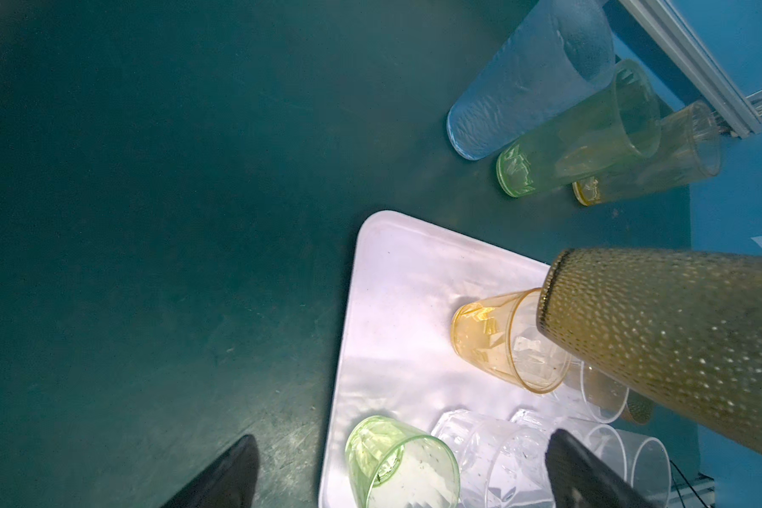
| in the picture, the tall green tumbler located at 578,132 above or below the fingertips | above |
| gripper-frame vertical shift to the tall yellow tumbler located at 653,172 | up: 4.3 centimeters |
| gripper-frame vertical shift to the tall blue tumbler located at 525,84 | up: 11.8 centimeters |
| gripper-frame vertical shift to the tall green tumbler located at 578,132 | up: 8.5 centimeters |
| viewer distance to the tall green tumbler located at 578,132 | 26.5 centimeters |
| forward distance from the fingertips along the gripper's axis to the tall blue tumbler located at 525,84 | 21.8 centimeters |
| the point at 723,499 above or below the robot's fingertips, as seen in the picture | below |
